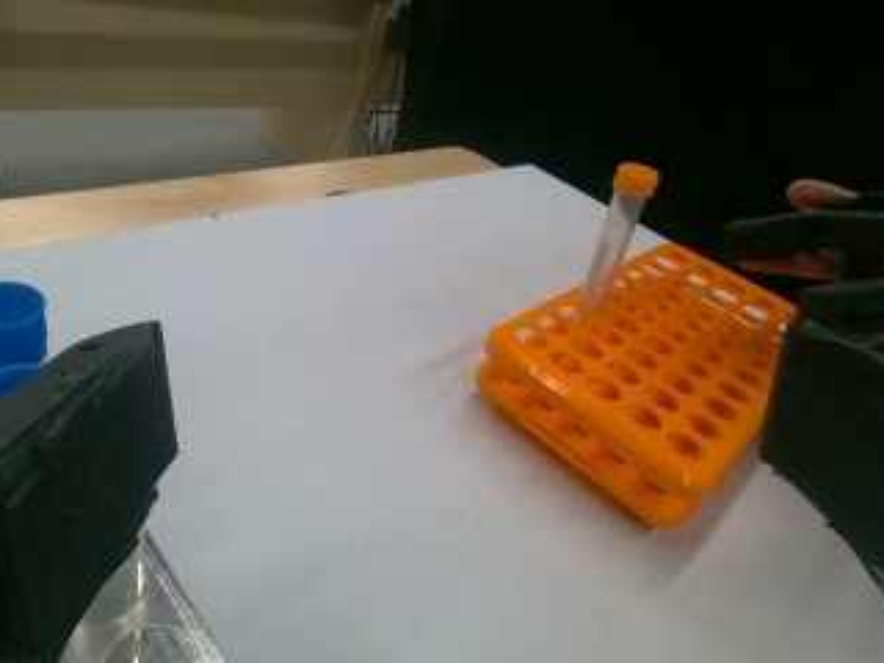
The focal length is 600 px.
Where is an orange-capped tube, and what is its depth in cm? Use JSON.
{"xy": [636, 178], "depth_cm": 30.9}
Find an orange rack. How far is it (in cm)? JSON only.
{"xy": [633, 379], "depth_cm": 30.9}
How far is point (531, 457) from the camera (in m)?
0.31
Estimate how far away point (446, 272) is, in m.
0.45
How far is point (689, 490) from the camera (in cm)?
25.6
